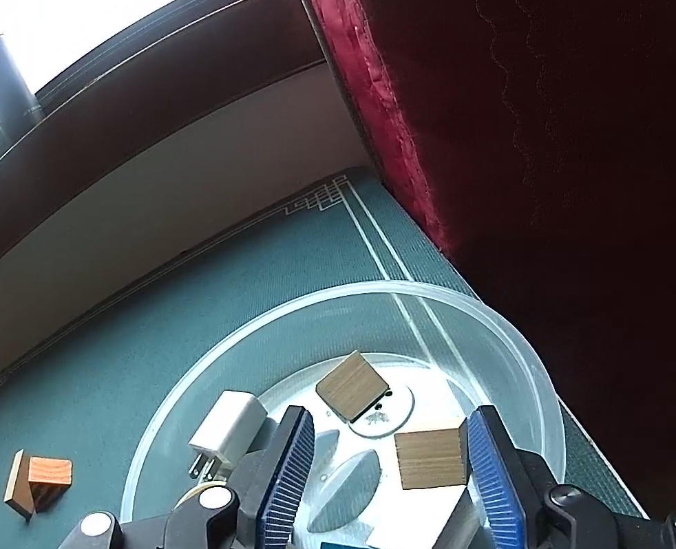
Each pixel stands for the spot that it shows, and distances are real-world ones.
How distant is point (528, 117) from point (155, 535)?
0.961 feet

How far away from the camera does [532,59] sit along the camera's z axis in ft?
0.757

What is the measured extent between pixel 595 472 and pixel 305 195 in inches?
17.88

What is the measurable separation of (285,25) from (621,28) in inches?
14.13

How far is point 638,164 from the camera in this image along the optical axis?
0.267m

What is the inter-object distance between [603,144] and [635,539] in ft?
0.948

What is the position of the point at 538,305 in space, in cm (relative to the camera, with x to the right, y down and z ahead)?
(16.8, 2.4, 32.8)

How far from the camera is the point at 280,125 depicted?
501 millimetres

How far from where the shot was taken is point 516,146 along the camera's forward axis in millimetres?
263

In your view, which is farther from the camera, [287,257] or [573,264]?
[287,257]

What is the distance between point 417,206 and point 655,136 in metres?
0.211

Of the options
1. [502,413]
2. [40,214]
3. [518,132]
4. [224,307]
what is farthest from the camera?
[40,214]

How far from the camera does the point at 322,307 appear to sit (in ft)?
0.871

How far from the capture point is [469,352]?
0.215 meters

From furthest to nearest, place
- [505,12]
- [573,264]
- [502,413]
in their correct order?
[573,264] > [505,12] > [502,413]

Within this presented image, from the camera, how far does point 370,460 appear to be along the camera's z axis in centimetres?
19.3

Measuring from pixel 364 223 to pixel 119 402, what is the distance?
28.2 cm

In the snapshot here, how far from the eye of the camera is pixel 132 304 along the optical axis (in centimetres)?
49.5

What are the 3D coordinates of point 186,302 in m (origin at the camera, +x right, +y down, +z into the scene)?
(-0.162, 0.027, 0.431)

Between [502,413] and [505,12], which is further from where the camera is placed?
[505,12]

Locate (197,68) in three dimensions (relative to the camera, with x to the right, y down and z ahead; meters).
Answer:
(-0.170, -0.242, 0.440)

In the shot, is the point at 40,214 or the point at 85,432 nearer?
the point at 85,432

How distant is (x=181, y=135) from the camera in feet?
1.579
